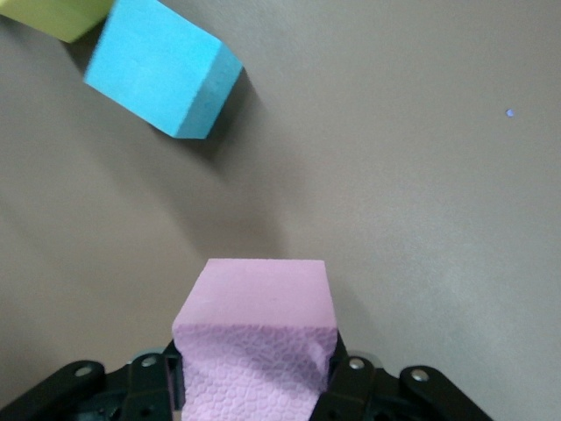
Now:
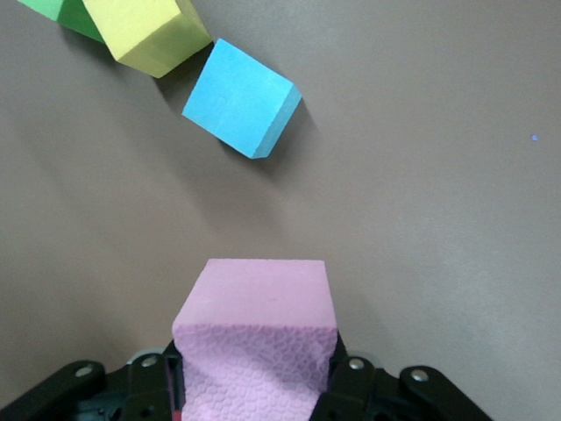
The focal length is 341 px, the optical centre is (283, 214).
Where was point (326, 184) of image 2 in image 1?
[275, 170]
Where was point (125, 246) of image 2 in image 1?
[42, 249]
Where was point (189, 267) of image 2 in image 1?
[120, 271]
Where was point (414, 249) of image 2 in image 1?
[377, 244]
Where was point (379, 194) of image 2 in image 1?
[337, 181]
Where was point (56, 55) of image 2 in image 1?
out of view
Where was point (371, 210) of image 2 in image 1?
[328, 200]
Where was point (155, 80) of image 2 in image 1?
[65, 45]
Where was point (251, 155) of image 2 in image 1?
[174, 134]
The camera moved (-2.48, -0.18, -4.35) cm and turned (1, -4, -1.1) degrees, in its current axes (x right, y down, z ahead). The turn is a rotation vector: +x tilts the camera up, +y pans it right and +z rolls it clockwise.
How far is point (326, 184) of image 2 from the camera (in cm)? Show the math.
In image 1: (275, 170)
Lens distortion: small
Without the rotation = (275, 170) rotated by (-1, 4, 1.1) degrees = (300, 176)
Parallax in x = 300 − 326 = -26 px
Pixels from centre = 300 − 283 = 17 px
Depth = (focal length × move right − pixels from centre × move ahead) / parallax = (341 × (-2.48) − 17 × (-4.35)) / (-26) = (-845.68 − (-73.95)) / (-26) = -771.73 / (-26) = 29.7 cm
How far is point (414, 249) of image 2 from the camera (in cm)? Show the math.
In image 1: (377, 244)
Lens distortion: small
Without the rotation = (377, 244) rotated by (-1, 4, 1.1) degrees = (403, 253)
Parallax in x = 403 − 414 = -11 px
Pixels from centre = 403 − 283 = 120 px
Depth = (focal length × move right − pixels from centre × move ahead) / parallax = (341 × (-2.48) − 120 × (-4.35)) / (-11) = (-845.68 − (-522)) / (-11) = -323.68 / (-11) = 29.4 cm
